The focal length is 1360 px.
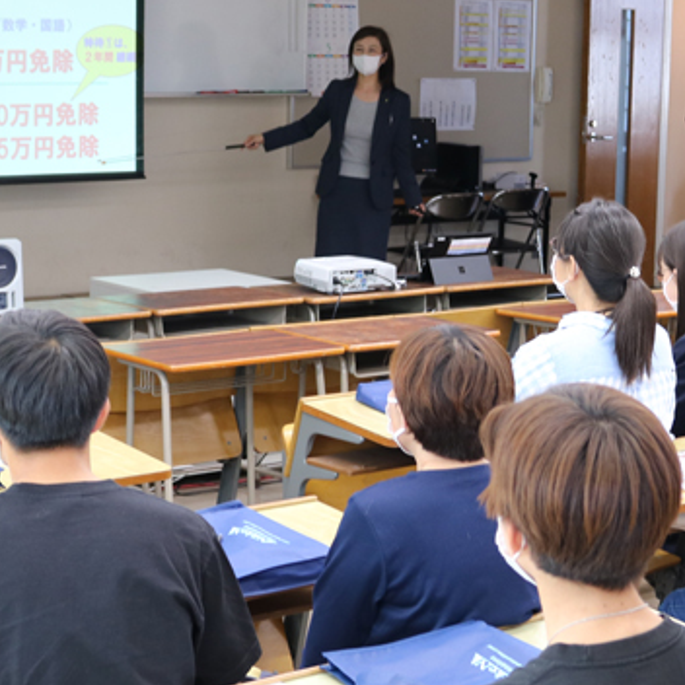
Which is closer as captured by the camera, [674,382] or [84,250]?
[674,382]

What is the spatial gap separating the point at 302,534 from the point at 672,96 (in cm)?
977

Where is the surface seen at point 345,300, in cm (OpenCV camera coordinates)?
(1, -17, 547)

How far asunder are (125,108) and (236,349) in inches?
136

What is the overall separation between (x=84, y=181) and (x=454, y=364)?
5.68 meters

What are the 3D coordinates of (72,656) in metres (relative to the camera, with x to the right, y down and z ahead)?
(-0.35, 0.41, 1.78)

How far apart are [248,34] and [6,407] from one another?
253 inches

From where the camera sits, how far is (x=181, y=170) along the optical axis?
808 cm

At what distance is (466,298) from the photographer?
6.00 metres

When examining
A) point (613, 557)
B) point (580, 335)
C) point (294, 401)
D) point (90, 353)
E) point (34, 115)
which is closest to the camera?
point (613, 557)

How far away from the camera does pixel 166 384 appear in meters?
4.37

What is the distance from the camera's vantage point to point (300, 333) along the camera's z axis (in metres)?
4.82

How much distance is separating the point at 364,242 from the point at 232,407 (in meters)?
2.60

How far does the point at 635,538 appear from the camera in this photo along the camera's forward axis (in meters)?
1.37

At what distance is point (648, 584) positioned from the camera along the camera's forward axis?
416 centimetres

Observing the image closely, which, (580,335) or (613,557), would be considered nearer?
(613,557)

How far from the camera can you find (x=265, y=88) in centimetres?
818

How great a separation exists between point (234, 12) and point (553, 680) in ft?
23.2

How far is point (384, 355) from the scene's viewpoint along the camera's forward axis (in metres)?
4.98

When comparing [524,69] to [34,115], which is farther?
[524,69]

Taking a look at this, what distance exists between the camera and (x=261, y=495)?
532 centimetres

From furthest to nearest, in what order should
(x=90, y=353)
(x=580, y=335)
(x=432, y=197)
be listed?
(x=432, y=197) → (x=580, y=335) → (x=90, y=353)

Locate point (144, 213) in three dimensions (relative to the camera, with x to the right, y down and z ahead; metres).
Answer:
(-1.16, -0.76, 7.99)
